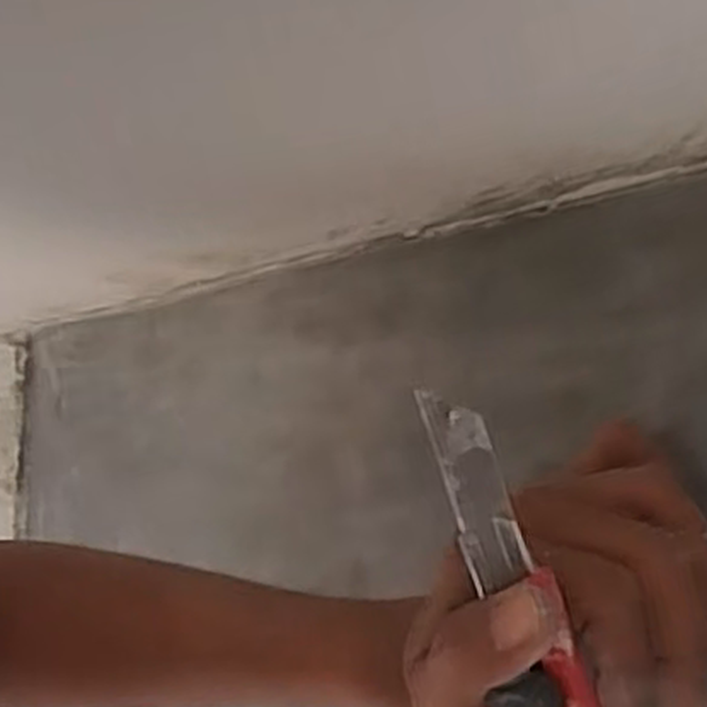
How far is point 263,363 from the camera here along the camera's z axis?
605 mm

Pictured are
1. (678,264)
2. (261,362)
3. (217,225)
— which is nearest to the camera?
(678,264)

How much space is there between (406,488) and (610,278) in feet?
0.498

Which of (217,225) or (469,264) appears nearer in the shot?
(469,264)

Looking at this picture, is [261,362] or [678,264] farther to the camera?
[261,362]

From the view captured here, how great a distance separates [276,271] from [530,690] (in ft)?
1.167

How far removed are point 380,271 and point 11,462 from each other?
0.748 m

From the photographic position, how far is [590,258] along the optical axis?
13.88 inches

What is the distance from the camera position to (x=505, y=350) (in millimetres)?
393

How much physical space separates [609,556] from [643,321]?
8.9cm

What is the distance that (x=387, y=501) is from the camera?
45.8cm

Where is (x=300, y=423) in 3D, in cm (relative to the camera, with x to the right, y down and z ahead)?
(-2.8, 3.8, 54.9)

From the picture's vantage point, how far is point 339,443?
19.95 inches

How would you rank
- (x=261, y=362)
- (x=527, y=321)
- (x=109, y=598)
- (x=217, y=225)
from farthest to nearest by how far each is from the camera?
(x=261, y=362) > (x=217, y=225) > (x=109, y=598) > (x=527, y=321)

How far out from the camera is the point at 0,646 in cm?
43.4

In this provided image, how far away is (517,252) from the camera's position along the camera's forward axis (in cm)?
39.2

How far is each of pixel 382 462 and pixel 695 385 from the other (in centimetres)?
18.9

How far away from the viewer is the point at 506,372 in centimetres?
38.9

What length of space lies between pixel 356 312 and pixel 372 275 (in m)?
0.021

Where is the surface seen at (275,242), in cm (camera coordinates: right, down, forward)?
(-3.7, -5.3, 48.9)

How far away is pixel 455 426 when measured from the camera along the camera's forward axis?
0.259 m

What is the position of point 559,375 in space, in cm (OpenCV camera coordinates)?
(7.5, 0.8, 36.3)

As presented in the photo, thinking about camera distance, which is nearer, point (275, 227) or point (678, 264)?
point (678, 264)
